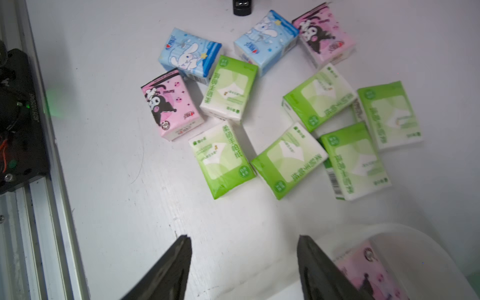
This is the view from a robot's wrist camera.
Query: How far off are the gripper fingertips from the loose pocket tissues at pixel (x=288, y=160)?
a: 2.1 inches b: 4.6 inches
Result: b: 4.6 inches
